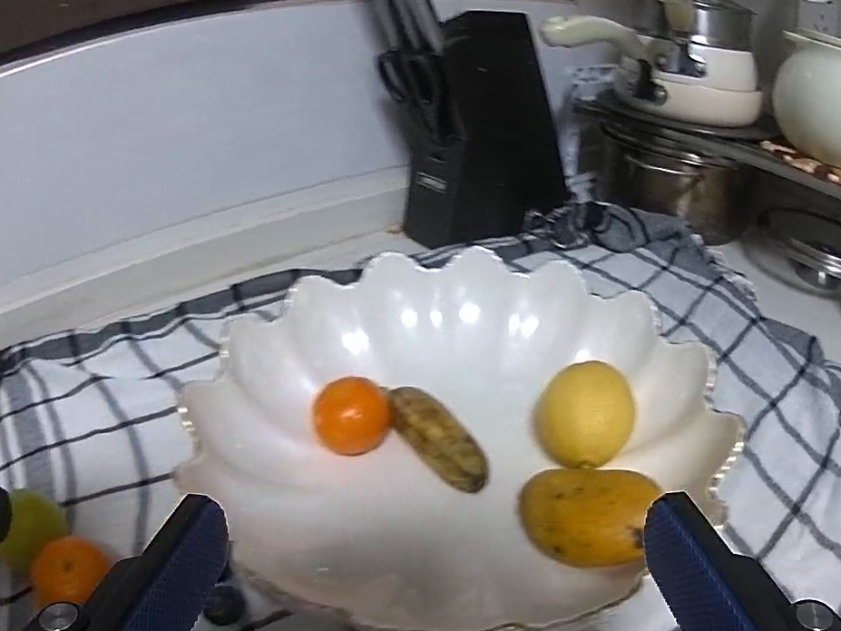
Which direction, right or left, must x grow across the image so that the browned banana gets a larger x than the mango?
left

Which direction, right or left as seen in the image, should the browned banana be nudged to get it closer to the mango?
right

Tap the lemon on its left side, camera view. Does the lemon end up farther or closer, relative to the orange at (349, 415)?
farther

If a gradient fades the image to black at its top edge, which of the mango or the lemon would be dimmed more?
the lemon

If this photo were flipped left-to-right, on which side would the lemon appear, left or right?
left

